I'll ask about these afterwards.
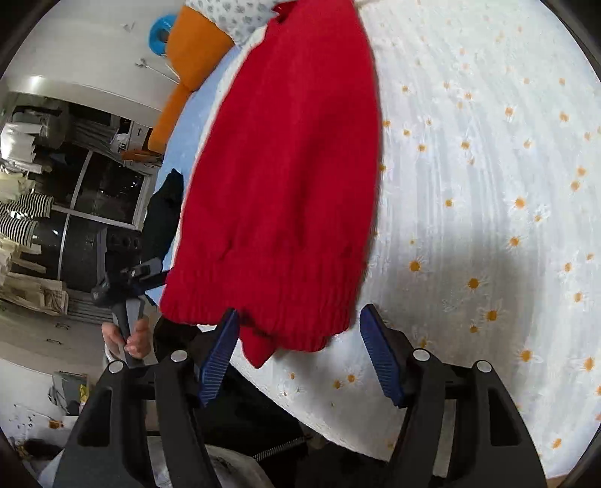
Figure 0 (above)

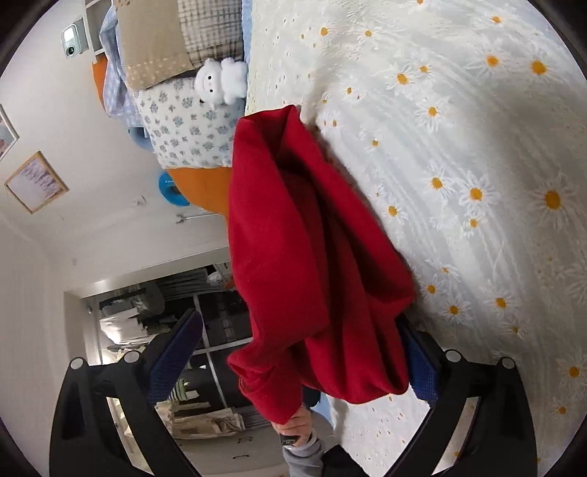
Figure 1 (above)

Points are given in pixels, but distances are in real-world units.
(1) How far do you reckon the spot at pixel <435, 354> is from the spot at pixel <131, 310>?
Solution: Approximately 241.6 centimetres
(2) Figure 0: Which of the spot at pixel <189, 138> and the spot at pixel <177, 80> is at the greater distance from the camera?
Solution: The spot at pixel <177, 80>
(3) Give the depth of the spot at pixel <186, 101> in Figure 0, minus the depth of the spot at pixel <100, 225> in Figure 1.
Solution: -36.1 centimetres
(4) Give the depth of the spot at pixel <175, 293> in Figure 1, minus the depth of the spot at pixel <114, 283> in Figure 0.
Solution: 253.4 centimetres
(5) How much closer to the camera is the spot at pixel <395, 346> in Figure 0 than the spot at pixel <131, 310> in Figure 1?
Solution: 163.9 centimetres
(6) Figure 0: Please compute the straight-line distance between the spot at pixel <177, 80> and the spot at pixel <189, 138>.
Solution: Approximately 103.4 centimetres
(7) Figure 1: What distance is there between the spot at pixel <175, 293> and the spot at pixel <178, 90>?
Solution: Approximately 286.1 centimetres
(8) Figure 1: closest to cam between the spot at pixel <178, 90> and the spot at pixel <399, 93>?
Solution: The spot at pixel <399, 93>
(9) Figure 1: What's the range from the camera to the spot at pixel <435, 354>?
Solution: Approximately 6.9 centimetres
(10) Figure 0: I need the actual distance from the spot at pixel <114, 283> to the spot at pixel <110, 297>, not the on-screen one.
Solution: Approximately 3.9 centimetres
